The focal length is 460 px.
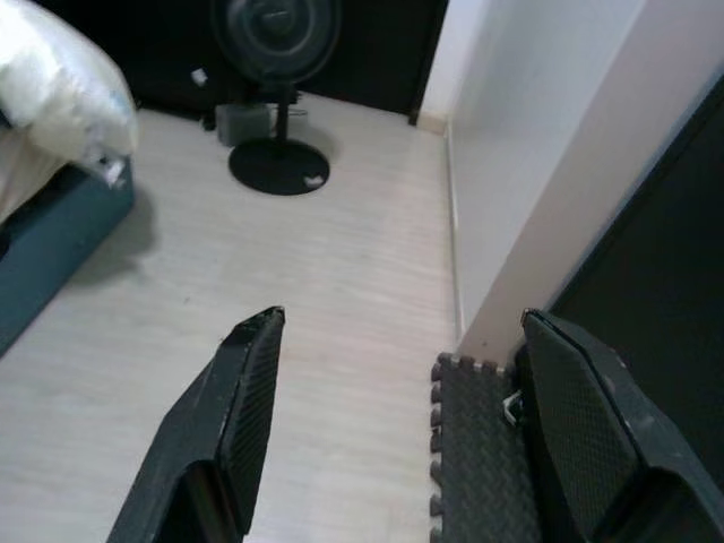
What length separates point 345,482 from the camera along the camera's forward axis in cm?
83.0

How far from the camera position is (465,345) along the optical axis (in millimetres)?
1042

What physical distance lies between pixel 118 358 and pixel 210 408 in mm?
970

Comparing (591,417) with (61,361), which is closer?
(591,417)

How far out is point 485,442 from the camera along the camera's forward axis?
92.1 cm

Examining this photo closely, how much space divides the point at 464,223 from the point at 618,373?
1165 millimetres

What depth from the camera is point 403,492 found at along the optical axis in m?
0.83

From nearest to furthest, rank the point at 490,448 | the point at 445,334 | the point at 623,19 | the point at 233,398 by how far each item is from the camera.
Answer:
1. the point at 233,398
2. the point at 623,19
3. the point at 490,448
4. the point at 445,334

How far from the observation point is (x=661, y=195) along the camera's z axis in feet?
2.19

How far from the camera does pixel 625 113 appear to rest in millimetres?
640

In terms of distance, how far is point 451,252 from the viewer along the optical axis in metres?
1.33

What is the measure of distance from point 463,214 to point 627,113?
0.62 meters

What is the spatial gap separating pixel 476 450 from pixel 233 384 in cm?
93.2

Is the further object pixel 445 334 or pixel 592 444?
pixel 445 334

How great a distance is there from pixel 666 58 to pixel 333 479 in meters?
0.83

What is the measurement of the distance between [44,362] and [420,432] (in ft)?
2.45

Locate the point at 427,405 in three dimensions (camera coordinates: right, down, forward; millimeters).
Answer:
(138, 297, 972)

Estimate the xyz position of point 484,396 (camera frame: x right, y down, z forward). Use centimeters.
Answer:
(26.9, 28.6, 100.0)

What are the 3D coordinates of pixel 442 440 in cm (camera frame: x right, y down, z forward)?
(16.1, 34.8, 90.9)

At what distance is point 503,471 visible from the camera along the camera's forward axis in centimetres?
88.4

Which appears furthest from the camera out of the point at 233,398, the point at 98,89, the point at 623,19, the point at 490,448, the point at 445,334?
the point at 445,334

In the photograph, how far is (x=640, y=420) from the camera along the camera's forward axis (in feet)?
0.23

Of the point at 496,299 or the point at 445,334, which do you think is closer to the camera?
the point at 496,299
